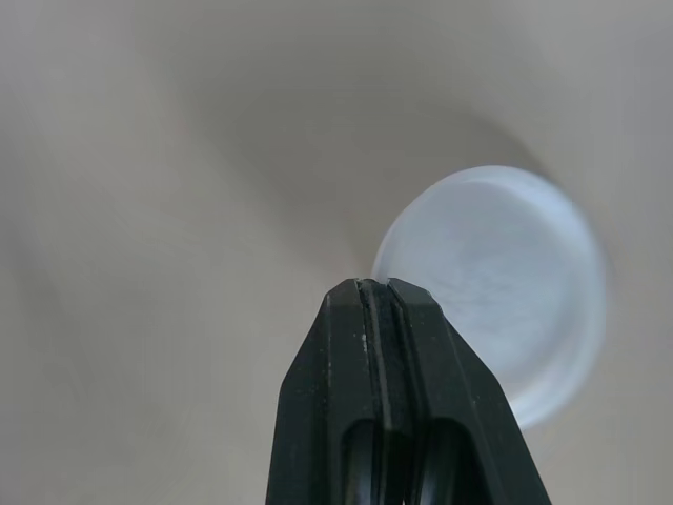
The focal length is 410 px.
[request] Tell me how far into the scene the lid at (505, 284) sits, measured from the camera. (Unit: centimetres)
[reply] 12.1 centimetres
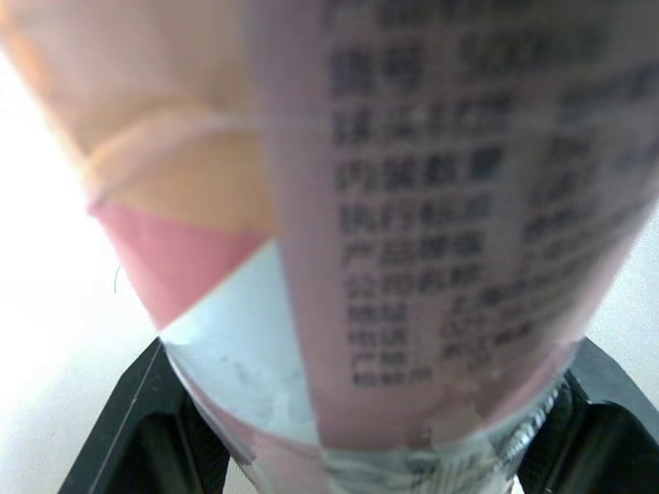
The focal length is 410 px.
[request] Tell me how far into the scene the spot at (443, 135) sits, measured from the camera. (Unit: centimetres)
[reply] 4.4 centimetres
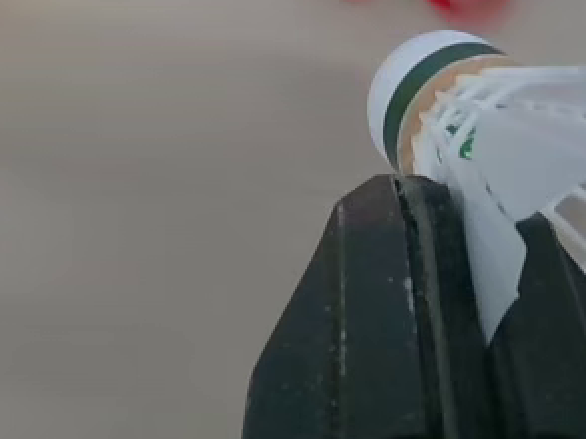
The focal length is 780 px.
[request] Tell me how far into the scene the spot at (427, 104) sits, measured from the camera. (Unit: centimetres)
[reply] 9.9 centimetres
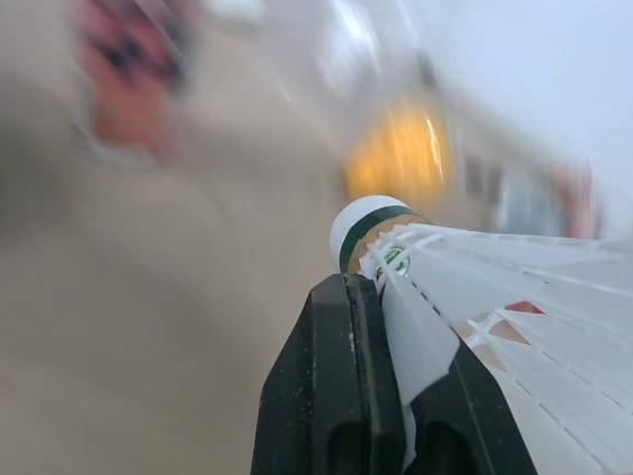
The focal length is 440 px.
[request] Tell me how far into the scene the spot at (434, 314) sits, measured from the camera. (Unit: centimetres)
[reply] 7.2 centimetres
